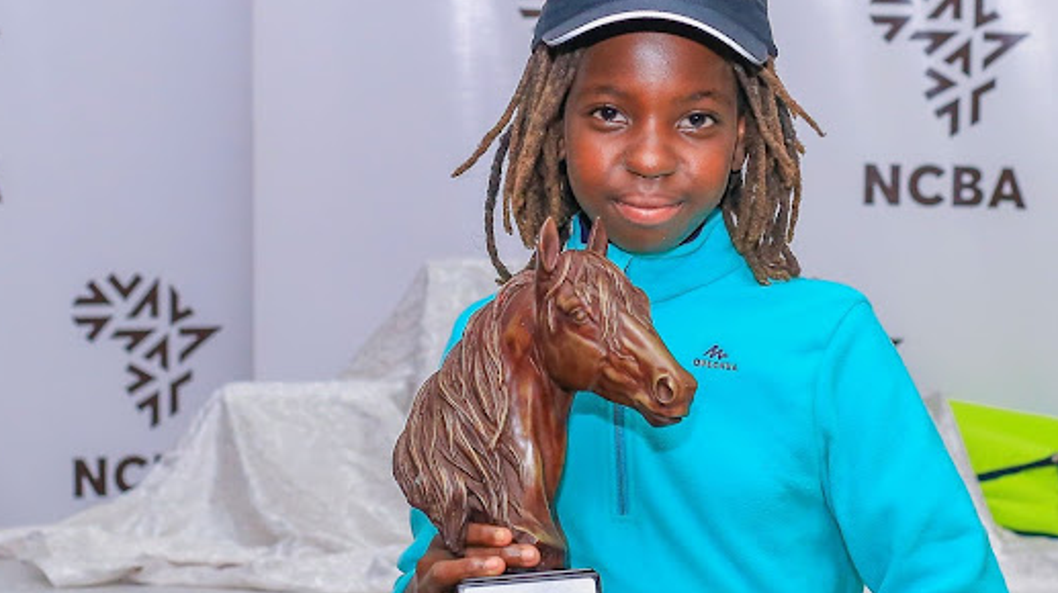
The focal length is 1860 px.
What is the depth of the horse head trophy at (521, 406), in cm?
114.0
